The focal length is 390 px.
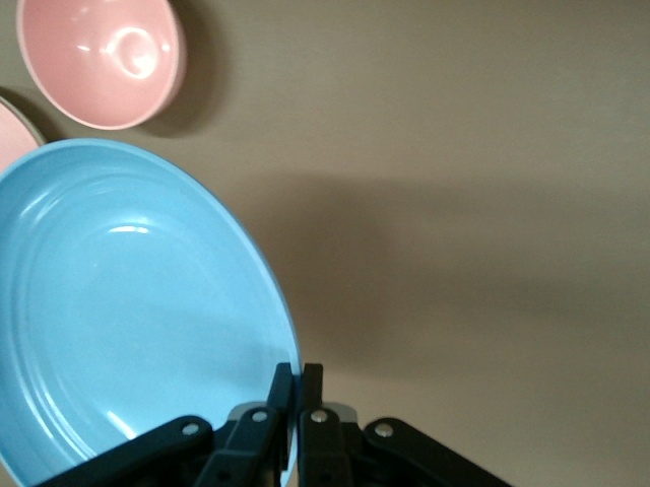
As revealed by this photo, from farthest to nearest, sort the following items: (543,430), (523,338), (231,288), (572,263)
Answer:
(543,430) > (523,338) > (572,263) > (231,288)

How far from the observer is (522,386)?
16.49 inches

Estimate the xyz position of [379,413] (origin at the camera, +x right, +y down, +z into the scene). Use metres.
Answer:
(0.059, 0.193, 0.449)

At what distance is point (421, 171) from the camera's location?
1.199 feet

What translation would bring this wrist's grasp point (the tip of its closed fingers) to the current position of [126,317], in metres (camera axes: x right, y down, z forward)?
(-0.092, -0.023, 0.035)

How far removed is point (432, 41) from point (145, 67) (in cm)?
25.8

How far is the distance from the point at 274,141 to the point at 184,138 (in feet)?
0.297

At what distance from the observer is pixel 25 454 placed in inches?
8.06

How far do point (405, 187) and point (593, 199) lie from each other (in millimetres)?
171

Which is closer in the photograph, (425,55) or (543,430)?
(425,55)

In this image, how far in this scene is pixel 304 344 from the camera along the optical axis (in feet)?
1.418

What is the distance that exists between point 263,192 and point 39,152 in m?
0.232

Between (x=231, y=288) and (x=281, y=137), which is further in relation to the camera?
(x=281, y=137)

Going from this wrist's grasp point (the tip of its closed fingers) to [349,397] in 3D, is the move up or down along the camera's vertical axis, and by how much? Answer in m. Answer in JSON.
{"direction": "down", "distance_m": 0.114}

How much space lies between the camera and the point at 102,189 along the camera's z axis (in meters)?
0.177

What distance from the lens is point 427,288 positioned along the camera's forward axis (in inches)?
15.65

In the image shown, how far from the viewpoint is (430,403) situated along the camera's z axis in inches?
17.22

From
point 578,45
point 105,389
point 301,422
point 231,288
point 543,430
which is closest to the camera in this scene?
point 301,422

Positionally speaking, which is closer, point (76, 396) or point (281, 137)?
point (76, 396)

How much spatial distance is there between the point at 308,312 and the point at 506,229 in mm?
215

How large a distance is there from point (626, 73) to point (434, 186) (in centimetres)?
17.8

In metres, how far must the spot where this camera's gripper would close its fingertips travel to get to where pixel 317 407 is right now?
0.043

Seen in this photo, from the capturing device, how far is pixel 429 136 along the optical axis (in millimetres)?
356

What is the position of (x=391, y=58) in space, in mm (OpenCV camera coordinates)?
(56, -163, 342)

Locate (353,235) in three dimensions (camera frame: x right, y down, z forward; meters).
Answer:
(0.026, -0.009, 0.390)

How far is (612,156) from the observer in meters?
0.344

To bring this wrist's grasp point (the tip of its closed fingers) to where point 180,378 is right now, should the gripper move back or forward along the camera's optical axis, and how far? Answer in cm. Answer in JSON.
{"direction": "forward", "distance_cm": 3.6}
